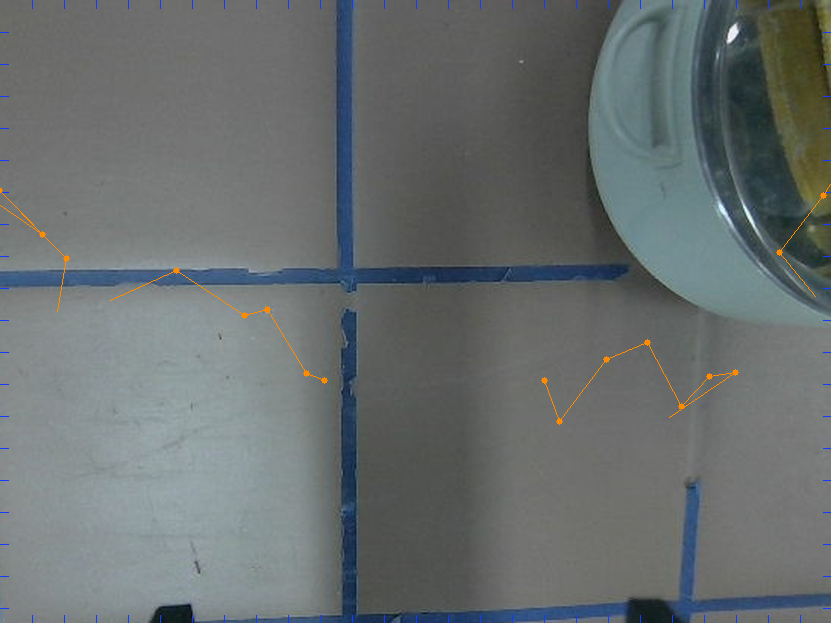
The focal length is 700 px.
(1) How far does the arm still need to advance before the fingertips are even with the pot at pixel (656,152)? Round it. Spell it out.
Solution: nineteen centimetres
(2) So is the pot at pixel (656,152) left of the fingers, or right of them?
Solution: right
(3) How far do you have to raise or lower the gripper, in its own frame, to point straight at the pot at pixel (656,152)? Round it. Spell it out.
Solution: up: fourteen centimetres
